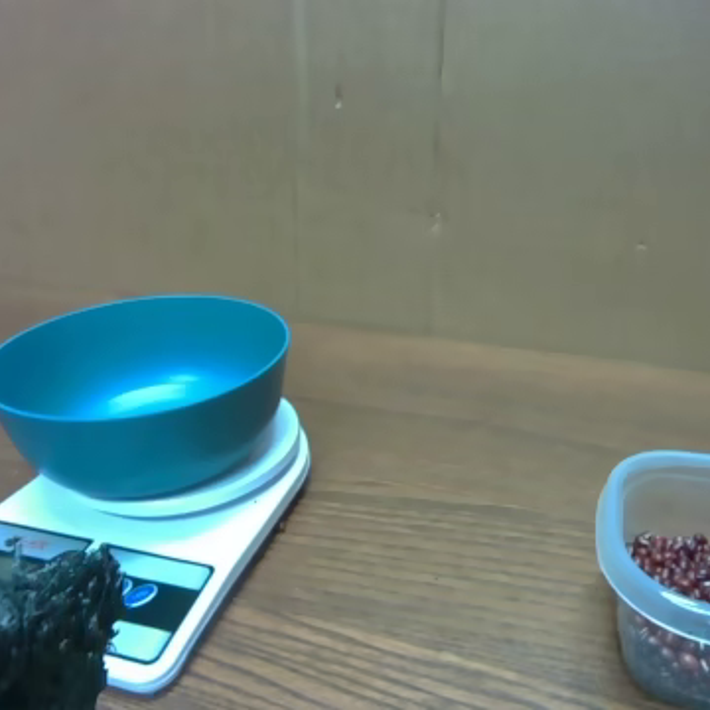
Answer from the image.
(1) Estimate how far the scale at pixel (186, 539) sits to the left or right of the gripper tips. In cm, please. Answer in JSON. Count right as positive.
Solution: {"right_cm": -13.2}
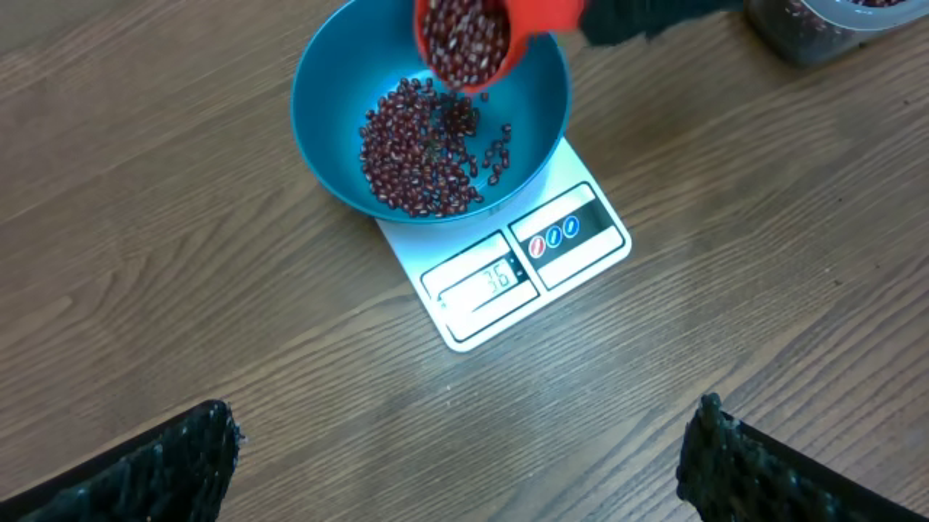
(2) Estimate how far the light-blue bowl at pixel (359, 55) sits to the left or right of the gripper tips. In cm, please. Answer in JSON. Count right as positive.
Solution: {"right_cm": -7.3}
